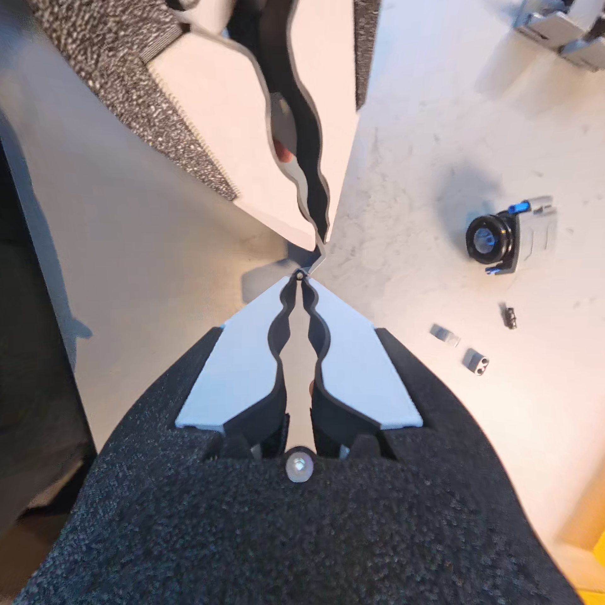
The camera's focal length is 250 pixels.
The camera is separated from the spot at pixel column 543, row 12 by 6 inches.
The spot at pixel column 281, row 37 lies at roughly 3 inches from the camera.
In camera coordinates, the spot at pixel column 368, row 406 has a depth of 3 inches.
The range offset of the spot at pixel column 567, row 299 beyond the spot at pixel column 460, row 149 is 1 inch.
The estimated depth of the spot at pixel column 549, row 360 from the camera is 8 inches.
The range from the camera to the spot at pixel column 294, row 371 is 7 inches.
